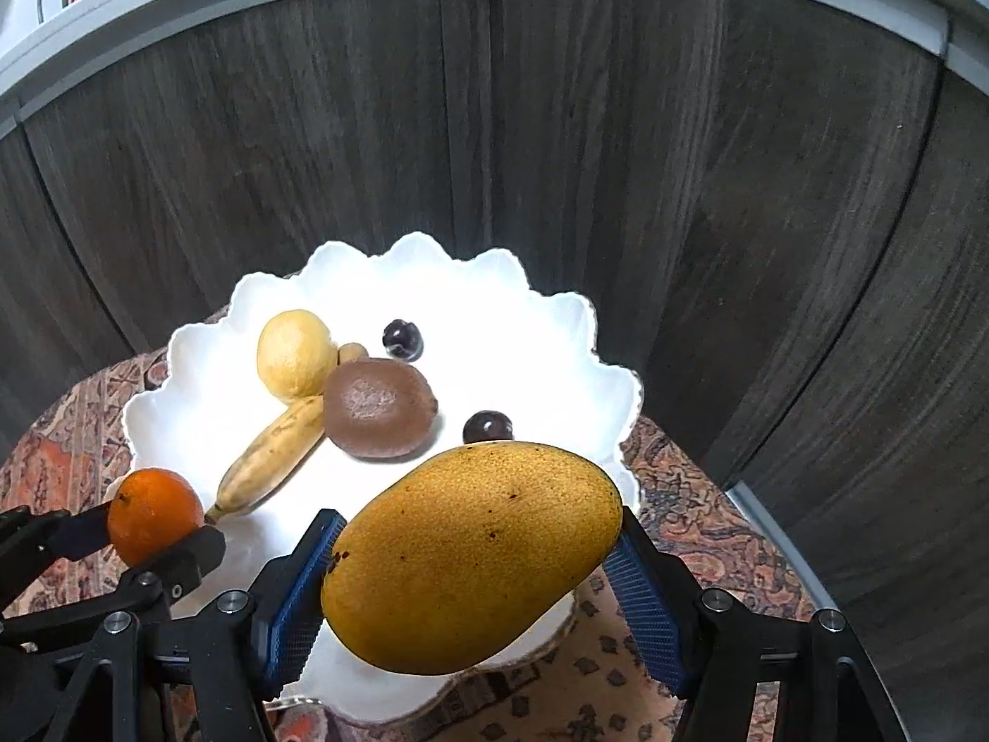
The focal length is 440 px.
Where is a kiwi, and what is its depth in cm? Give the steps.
Pixel: (378, 408)
Edge pixels: (323, 409), (438, 409)
Size in the image = 438 − 323 = 115 px
Real size ≈ 6.3 cm
Depth = focal length × real size ÷ size in the image = 440 × 6.3 ÷ 115 = 24.1 cm
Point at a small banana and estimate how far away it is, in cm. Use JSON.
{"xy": [273, 458], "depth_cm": 22.4}
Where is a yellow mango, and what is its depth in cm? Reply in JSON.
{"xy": [474, 554], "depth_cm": 8.5}
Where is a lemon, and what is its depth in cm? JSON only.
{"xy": [295, 355], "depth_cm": 24.6}
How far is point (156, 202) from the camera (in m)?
0.29
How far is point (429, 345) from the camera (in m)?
0.29
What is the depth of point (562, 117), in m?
0.29
